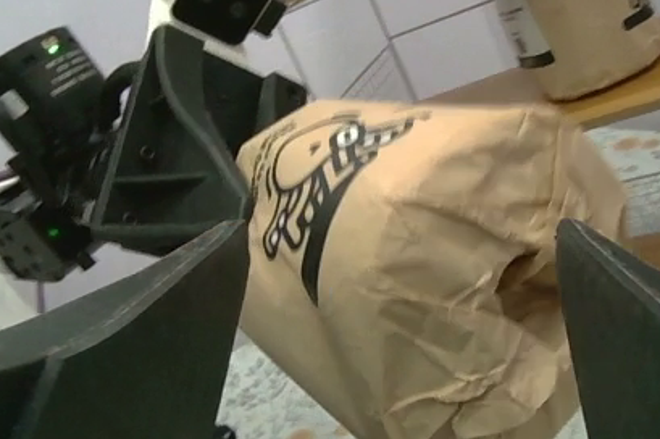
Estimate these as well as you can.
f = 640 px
the on-screen vertical direction for getting the tan-wrapped roll @ (401, 297) to the printed tan roll @ (573, 0) is up
The side of the image the tan-wrapped roll @ (401, 297) must move toward to reach the printed tan roll @ (573, 0) is the right.
Pushing the printed tan roll @ (573, 0) to the tan-wrapped roll @ (401, 297) moves it, in depth from the camera, closer
